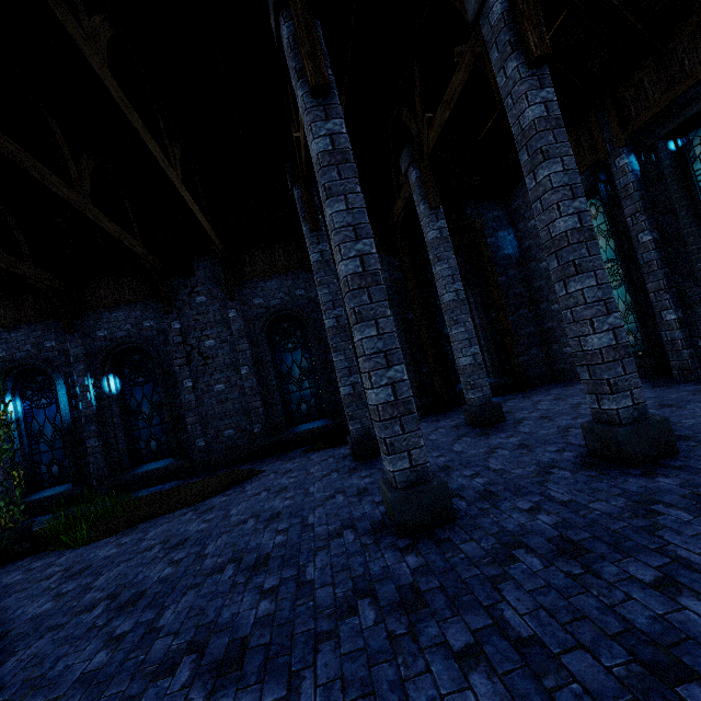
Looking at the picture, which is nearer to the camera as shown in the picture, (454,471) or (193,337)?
(454,471)

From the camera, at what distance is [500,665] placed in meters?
2.17

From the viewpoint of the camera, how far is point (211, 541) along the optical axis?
5.32m

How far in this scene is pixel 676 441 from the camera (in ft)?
16.0

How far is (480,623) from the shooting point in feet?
8.30

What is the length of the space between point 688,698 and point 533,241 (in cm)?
1270

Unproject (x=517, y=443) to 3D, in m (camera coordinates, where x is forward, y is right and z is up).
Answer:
(6.57, 3.13, -1.73)

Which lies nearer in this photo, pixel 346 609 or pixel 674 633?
pixel 674 633

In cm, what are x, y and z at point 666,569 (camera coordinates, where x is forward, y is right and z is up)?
(263, 237, -164)

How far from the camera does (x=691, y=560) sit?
265 cm

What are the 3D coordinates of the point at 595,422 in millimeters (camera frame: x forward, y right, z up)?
(4926, 3440, -1008)

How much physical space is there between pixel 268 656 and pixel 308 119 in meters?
5.63

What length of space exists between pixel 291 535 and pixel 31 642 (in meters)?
2.87

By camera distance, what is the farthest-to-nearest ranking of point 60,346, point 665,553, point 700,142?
point 60,346
point 700,142
point 665,553

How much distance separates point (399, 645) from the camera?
8.23ft

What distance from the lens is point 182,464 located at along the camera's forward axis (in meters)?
10.8

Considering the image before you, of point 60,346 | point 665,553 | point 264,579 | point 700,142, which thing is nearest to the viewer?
point 665,553

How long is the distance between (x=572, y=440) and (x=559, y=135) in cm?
473

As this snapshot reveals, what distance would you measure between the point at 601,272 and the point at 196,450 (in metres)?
11.3

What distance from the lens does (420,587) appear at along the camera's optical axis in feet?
10.1

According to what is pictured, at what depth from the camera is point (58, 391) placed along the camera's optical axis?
10727 millimetres

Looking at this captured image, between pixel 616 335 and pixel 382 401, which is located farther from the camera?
pixel 616 335

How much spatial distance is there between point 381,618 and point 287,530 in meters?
2.54
